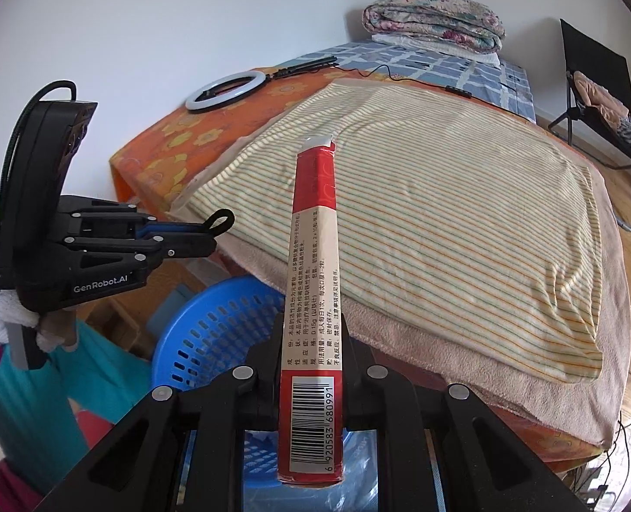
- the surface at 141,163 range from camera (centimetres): 49
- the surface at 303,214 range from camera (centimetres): 11
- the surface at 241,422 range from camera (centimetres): 6
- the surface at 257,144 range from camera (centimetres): 38
